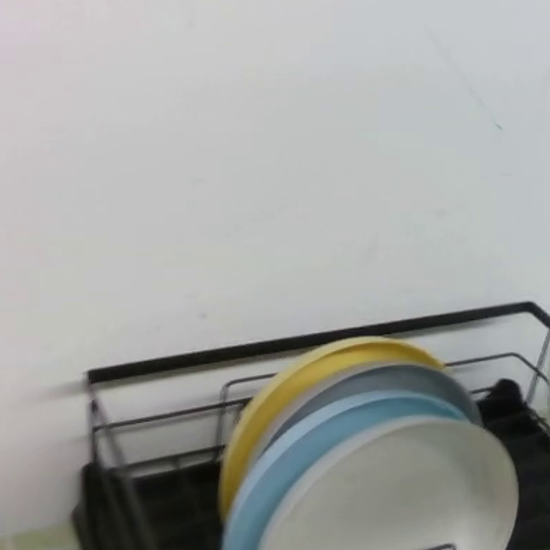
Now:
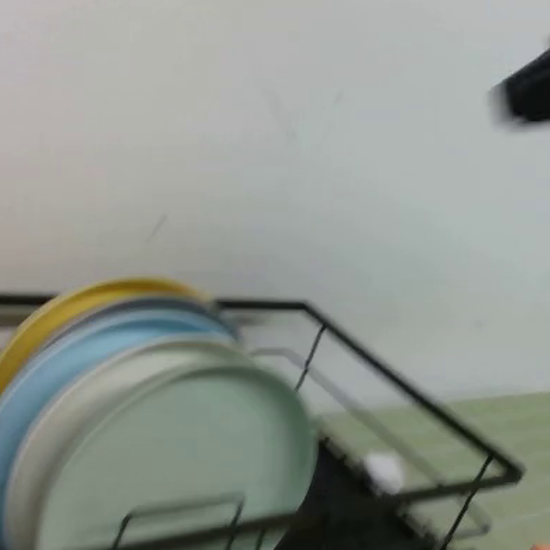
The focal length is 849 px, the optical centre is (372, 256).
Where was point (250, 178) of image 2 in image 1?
[458, 194]
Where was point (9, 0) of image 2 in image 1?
[196, 79]
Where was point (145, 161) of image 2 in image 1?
[350, 200]
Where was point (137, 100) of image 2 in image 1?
[334, 145]
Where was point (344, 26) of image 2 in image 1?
[547, 15]
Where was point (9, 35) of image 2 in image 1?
[202, 112]
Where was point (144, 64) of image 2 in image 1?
[336, 108]
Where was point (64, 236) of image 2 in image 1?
[281, 284]
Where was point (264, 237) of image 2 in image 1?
[480, 248]
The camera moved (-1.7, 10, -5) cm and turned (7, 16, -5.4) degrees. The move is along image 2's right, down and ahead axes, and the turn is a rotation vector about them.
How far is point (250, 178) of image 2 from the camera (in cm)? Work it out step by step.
Match in image 1: (458, 194)
Lens distortion: small
Without the rotation = (458, 194) rotated by (-7, -16, 5.4) degrees = (220, 295)
Shift in y = 295 - 178 = 117 px
Pixels from centre = 295 - 256 = 39 px
Depth = (focal length × move down - pixels from centre × move ahead) / shift = (849 × 10 - 39 × (-5)) / 117 = (8490 - (-195)) / 117 = 8685 / 117 = 74.2 cm
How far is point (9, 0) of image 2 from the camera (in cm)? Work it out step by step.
Match in image 1: (196, 79)
Lens distortion: small
Without the rotation = (196, 79) rotated by (-7, -16, 5.4) degrees = (-52, 144)
Shift in y = 144 - 0 = 144 px
Pixels from centre = 144 - 256 = -112 px
Depth = (focal length × move down - pixels from centre × move ahead) / shift = (849 × 10 - (-112) × (-5)) / 144 = (8490 - 560) / 144 = 7930 / 144 = 55.1 cm
